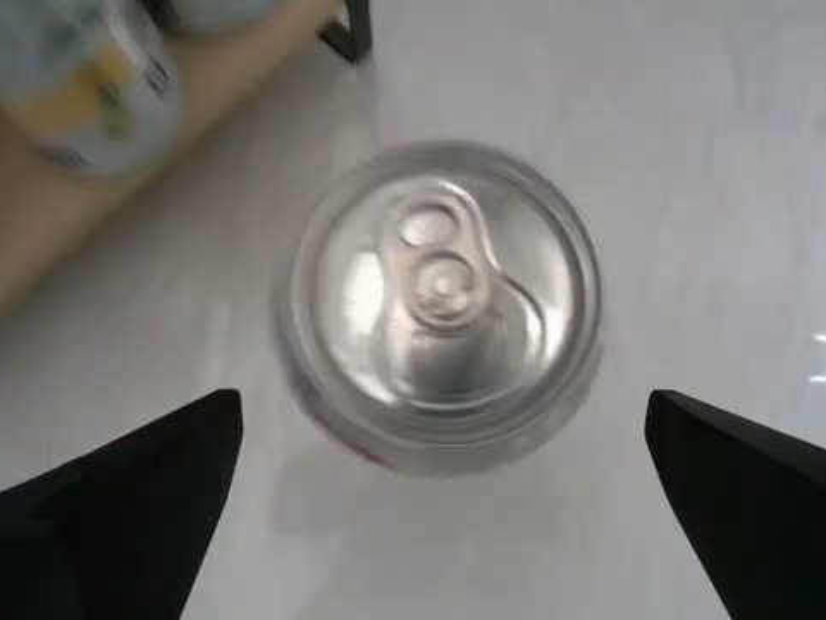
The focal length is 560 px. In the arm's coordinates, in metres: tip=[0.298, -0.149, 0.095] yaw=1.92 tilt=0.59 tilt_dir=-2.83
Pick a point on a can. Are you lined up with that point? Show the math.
Can: pixel (64, 61)
Going straight down, the gripper lands at: (410, 433)
Gap right in the image ≈ -0.088 m
Gap up in the image ≈ 0.084 m
Image right, in the arm's axes = (cos(yaw), sin(yaw)) = (cos(1.92), sin(1.92)) = (-0.342, 0.940)
Image up, in the arm's axes = (-sin(yaw), cos(yaw)) = (-0.940, -0.342)
Move = gap right · image right + gap up · image up = -0.088 · (-0.342, 0.940) + 0.084 · (-0.940, -0.342) = (-0.049, -0.111) m
Target = tip + move = (0.298, -0.149) + (-0.049, -0.111) = (0.249, -0.260) m
Length of the move = √((-0.049)² + (-0.111)²) = 0.121 m
Lined up (within 0.02 m)? 0.121 ≥ 0.02, so no
